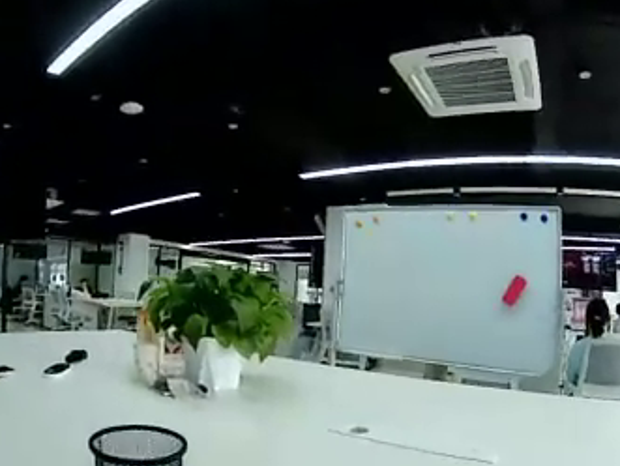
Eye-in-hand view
Query: What's the camera depth reading for the spot at pixel <401, 309>?
Result: 4.9 feet
Query: Can you tell how far the spot at pixel <356, 386> is from the camera?
Result: 3.3 feet
Query: Report the point-to-point distance between the spot at pixel <401, 309> and the spot at pixel <499, 444>.
Result: 3.0 feet
Query: whether the spot at pixel <499, 444> is farther from the viewer than the spot at pixel <506, 427>
Result: no
Query: From the camera's point of view, is the spot at pixel <403, 189> or the spot at pixel <454, 79> farther away?
Result: the spot at pixel <403, 189>
Query: Estimate how far the spot at pixel <403, 189> lies from the spot at pixel <356, 386> in the physical scene.
Result: 15.6 feet
Query: Checking: how far is the spot at pixel <92, 270> from my camera right now?
Result: 17.8 feet
